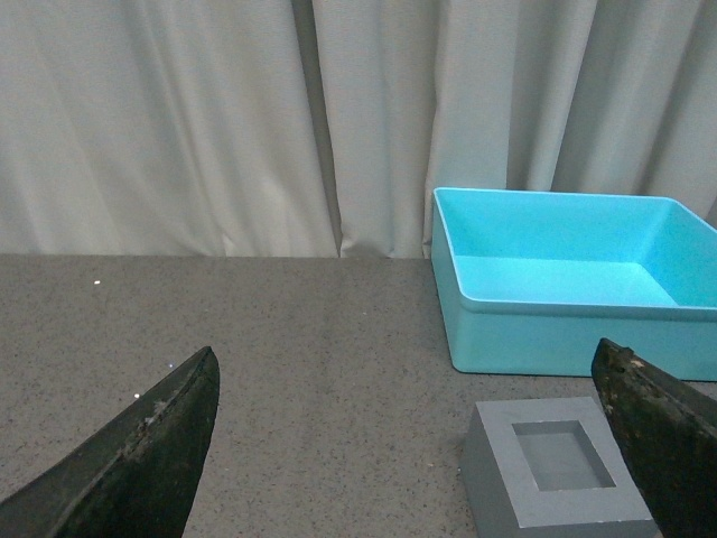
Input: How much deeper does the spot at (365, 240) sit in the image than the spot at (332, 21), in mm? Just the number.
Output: 156
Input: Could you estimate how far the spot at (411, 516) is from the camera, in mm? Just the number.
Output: 330
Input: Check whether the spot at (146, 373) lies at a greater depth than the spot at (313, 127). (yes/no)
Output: no
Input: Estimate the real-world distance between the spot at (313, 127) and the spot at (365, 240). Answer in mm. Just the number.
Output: 162
